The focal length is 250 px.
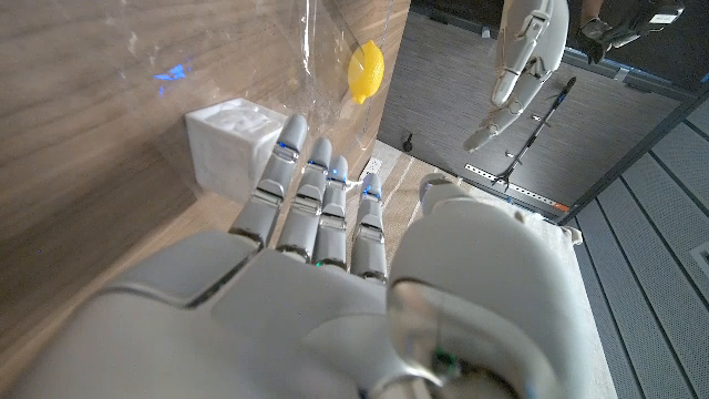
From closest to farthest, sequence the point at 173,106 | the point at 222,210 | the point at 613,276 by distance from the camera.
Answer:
1. the point at 173,106
2. the point at 222,210
3. the point at 613,276

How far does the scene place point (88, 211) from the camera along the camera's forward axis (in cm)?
12.8

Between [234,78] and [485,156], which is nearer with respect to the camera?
[234,78]

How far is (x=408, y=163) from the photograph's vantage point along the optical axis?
112.9 cm

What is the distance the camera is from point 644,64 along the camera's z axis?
147.1cm

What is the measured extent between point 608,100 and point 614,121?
152mm

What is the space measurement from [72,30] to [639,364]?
205.9cm

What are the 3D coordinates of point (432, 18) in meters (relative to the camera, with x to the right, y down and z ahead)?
(0.484, -1.153, 1.616)

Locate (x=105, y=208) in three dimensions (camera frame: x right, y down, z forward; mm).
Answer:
(-140, 0, 136)

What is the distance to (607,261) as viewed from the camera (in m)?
1.620

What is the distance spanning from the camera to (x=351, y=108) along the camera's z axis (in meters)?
0.504

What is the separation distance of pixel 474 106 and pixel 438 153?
476 millimetres

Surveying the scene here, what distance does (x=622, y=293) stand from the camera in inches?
57.25

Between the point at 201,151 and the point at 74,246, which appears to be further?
the point at 201,151

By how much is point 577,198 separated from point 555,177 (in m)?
0.256

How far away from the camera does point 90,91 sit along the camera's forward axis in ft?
0.370

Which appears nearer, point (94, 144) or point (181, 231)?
point (94, 144)

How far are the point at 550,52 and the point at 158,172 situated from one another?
1.250ft

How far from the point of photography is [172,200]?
6.86 inches

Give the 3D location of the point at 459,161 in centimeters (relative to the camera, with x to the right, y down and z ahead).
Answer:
(92.1, -39.9, 226.2)

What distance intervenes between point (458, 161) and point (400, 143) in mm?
553

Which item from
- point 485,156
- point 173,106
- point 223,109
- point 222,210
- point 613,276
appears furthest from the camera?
point 485,156

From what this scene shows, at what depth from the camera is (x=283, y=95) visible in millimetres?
257
